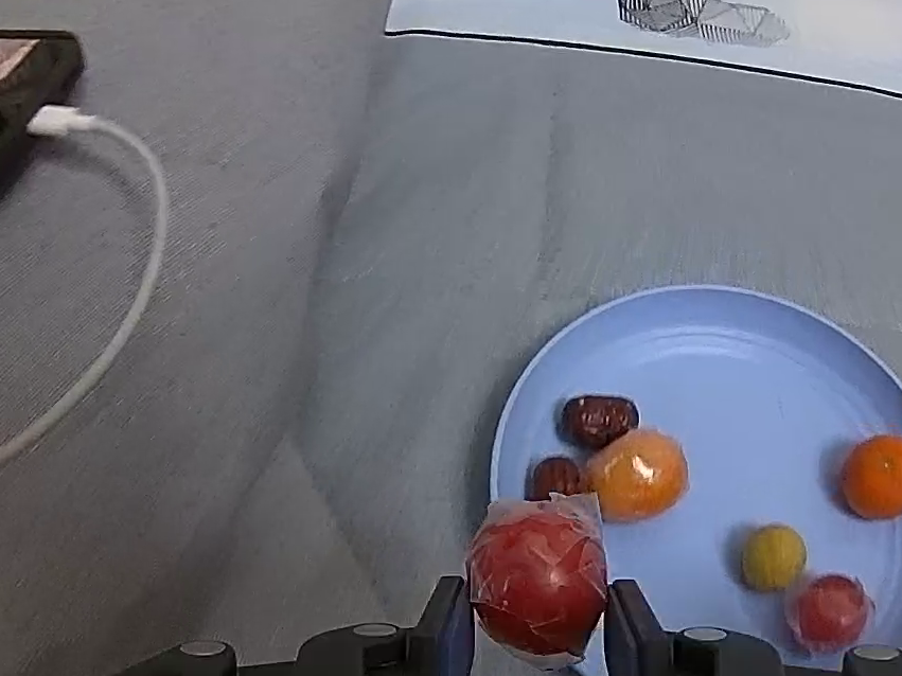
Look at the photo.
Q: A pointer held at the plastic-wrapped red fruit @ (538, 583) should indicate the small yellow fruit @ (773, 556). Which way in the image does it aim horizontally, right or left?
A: right
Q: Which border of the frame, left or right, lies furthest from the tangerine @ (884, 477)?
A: left
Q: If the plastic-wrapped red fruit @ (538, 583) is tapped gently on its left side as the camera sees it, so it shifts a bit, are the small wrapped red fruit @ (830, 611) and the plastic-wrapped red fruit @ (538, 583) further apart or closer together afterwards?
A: closer together
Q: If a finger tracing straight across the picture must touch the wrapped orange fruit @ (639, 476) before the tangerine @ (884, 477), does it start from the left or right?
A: left
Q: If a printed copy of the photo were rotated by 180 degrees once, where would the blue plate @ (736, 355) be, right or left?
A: left
